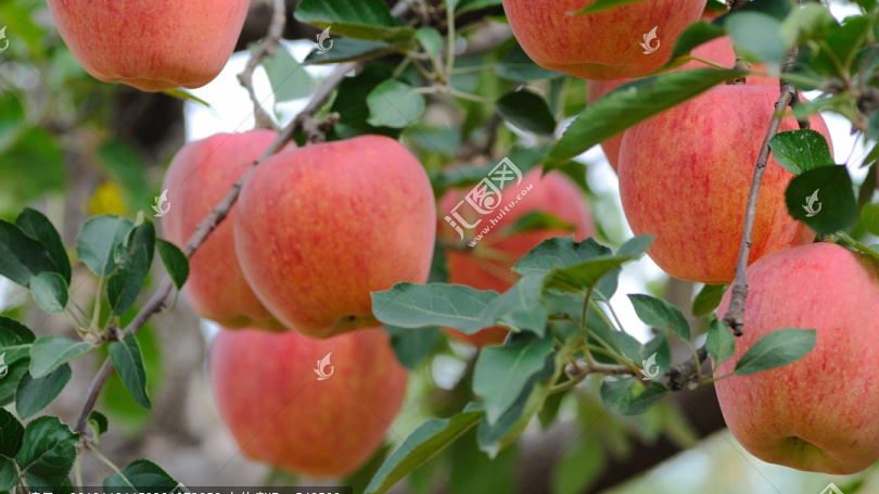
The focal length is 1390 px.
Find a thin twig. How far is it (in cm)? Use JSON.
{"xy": [772, 130], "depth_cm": 52.7}
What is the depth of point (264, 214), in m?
0.659
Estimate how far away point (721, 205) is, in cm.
57.1
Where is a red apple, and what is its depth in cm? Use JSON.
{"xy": [841, 362], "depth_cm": 53.0}
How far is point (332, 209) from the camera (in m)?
0.657
